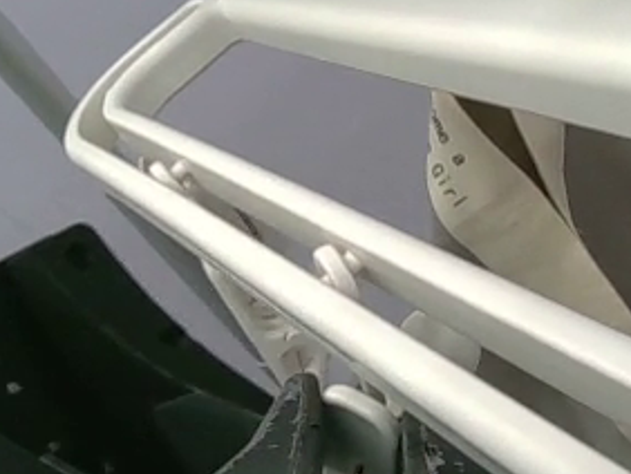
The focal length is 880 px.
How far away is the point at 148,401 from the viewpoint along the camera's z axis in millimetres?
200

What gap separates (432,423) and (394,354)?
1.2 cm

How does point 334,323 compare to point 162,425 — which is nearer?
point 334,323

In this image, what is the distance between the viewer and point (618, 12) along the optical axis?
5.05 inches

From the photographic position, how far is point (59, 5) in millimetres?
763

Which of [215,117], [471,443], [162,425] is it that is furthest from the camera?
[215,117]

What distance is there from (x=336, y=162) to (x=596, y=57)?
0.804 metres

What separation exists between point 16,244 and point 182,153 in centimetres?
62.3

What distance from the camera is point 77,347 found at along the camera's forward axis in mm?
203

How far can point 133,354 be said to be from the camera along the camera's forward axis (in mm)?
201

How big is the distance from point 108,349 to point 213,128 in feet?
2.191

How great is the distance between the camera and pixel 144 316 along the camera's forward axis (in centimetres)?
21.4

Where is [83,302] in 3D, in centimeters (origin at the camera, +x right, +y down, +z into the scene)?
(-5.3, 1.6, 20.5)

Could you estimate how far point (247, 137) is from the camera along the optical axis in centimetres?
87.5

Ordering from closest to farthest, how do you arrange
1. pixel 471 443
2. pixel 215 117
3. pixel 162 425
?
pixel 471 443, pixel 162 425, pixel 215 117

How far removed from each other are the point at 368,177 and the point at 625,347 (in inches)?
33.56

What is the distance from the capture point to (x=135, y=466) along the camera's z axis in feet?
0.658

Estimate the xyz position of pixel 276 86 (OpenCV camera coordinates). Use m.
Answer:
(-0.037, -0.147, 0.879)

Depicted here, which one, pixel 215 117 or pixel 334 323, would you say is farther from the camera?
pixel 215 117

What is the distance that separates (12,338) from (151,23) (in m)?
0.646

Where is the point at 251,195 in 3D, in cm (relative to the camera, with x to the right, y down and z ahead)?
(-1.2, -0.8, 17.1)

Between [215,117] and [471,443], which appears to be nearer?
[471,443]

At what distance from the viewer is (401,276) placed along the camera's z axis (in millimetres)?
131
